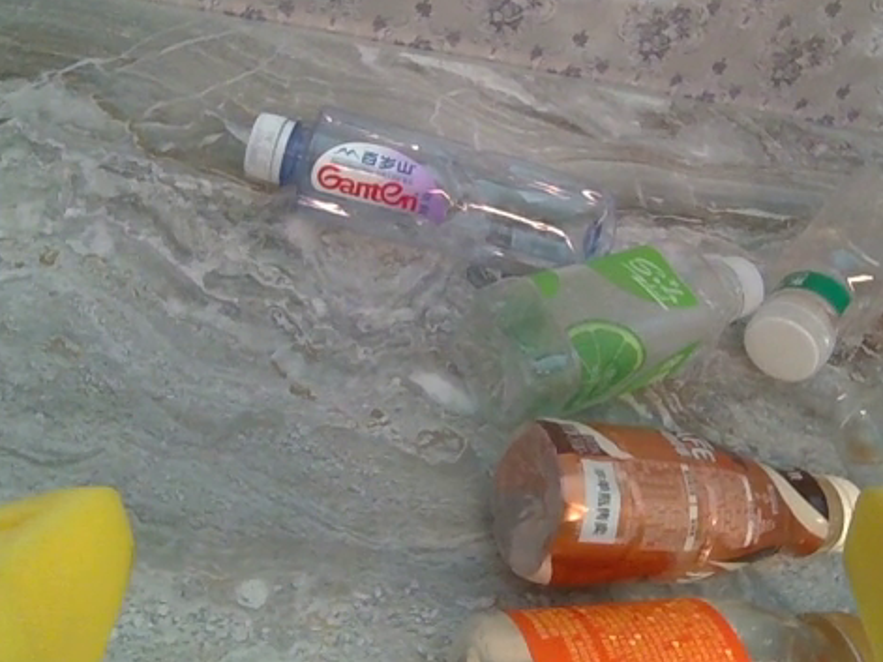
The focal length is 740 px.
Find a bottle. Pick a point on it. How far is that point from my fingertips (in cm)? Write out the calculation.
Where the fingertips would meet: at (486, 531), depth ~ 9.3 cm
Bottle: at (598, 505), depth ~ 24.8 cm
Ahead = object depth - fingertip depth = 24.8 - 9.3 = 15.5 cm
Right of the fingertips ~ 4.0 cm
Down from the fingertips ~ 5.0 cm
Straight-line distance = sqrt(ahead**2 + right**2 + down**2) = sqrt(15.5**2 + 4.0**2 + 5.0**2) = 16.8 cm
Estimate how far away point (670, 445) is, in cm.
27.9
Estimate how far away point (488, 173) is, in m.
0.356
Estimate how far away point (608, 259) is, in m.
0.334
